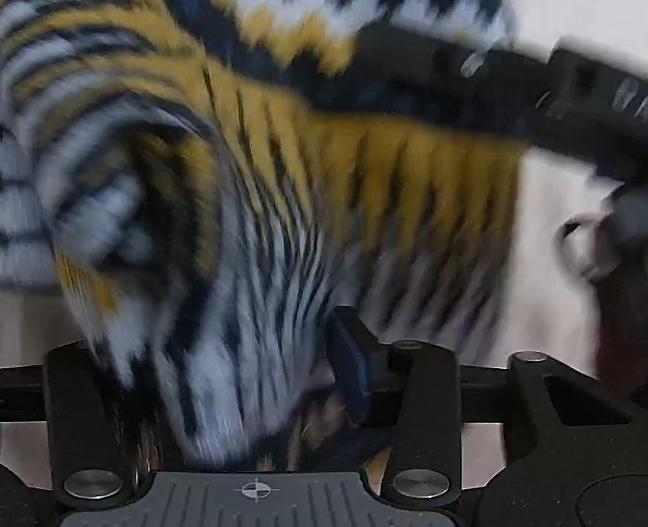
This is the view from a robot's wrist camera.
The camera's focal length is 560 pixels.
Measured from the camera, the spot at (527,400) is 86 millimeters away.
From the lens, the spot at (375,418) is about 109 millimeters away.
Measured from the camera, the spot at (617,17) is 567 millimeters away.
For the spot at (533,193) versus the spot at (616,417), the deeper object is the spot at (533,193).
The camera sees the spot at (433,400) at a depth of 89 millimeters.
